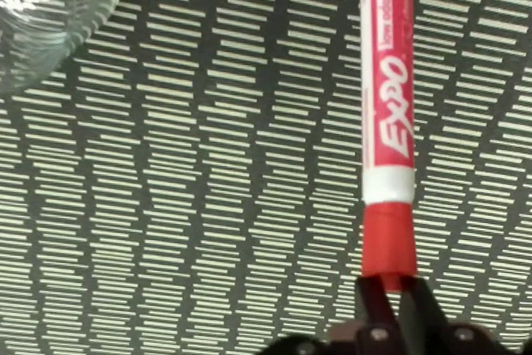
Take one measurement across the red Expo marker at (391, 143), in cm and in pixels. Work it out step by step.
Actual size: about 1.7 cm
Edge pixels: (362, 143), (413, 143)
Size in the image = 413 - 362 = 51 px
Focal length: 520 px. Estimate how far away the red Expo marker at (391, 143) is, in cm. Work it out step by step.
Depth = focal length * actual size / size in the image = 520 * 1.7 / 51 = 17.3 cm
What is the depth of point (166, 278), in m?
0.369
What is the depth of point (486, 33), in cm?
28.0
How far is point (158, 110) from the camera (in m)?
0.300
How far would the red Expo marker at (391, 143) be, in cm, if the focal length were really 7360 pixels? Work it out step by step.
Depth = focal length * actual size / size in the image = 7360 * 1.7 / 51 = 245.3 cm
